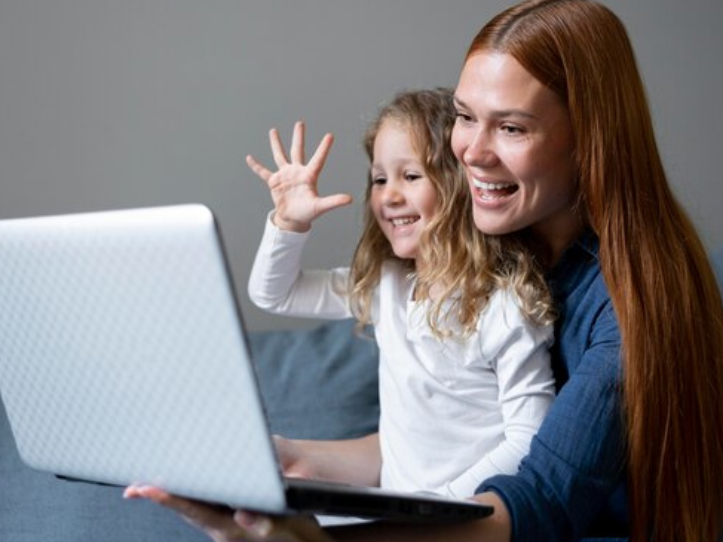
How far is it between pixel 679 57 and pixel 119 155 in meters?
1.15

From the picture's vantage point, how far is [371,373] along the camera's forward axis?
1.86m

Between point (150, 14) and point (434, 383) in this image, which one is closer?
point (434, 383)

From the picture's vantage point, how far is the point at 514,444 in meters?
1.28

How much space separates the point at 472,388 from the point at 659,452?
26cm

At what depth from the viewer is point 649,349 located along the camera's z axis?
48.1 inches

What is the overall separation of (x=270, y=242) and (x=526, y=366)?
0.42 metres

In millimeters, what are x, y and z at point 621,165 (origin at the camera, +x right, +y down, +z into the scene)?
(302, -123, 1265)

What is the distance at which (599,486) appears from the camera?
1.19 m

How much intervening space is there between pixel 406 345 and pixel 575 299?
0.25 m

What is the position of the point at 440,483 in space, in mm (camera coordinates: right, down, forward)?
(102, 275, 1407)

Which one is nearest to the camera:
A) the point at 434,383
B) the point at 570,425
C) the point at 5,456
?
the point at 570,425

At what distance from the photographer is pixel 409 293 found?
1552 mm

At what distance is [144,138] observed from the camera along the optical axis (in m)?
2.03

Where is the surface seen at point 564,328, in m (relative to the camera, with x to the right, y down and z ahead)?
(0.25, 0.07, 1.36)

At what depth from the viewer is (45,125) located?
1999mm

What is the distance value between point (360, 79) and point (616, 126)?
3.00 feet

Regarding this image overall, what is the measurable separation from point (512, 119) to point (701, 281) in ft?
0.99

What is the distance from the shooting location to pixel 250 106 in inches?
81.0

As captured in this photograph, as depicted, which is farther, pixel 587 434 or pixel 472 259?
pixel 472 259

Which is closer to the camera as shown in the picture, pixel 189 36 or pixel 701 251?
pixel 701 251

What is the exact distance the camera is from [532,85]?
4.14 ft

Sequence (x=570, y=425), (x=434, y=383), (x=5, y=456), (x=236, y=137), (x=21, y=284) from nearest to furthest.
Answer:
(x=21, y=284), (x=570, y=425), (x=434, y=383), (x=5, y=456), (x=236, y=137)
